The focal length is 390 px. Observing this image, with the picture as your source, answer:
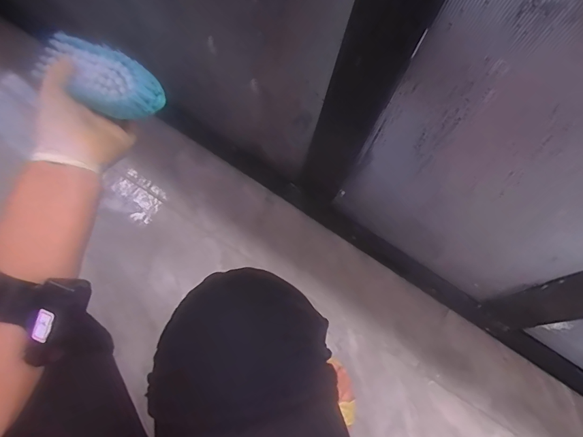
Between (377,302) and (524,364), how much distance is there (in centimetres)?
27.6

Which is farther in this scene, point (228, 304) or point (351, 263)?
point (351, 263)

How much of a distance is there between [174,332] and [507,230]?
39.7 cm

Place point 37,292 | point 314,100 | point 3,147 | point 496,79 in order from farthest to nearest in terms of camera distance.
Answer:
1. point 3,147
2. point 314,100
3. point 496,79
4. point 37,292

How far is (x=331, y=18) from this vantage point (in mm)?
376

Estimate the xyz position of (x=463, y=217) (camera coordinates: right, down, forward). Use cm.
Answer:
(21.8, -0.1, 49.1)

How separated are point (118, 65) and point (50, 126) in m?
0.092

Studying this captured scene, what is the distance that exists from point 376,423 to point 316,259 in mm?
291

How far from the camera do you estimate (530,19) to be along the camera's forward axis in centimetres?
28.6

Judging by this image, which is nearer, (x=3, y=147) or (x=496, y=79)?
(x=496, y=79)

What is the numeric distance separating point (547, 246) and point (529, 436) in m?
0.407

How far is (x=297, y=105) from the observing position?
0.500 metres

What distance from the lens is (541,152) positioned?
363 millimetres

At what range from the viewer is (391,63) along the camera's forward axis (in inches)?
14.85

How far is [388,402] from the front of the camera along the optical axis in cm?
65.3

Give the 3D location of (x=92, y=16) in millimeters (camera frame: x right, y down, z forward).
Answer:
(-323, -327, 627)

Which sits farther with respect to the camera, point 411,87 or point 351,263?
point 351,263

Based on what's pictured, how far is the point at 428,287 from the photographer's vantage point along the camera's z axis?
670mm

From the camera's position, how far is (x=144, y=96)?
37.8cm

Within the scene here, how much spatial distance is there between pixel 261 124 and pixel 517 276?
420 mm

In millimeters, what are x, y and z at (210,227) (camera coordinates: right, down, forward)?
(-144, 15, 690)

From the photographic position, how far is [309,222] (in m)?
0.716

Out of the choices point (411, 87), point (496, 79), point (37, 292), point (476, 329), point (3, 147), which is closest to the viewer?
point (37, 292)
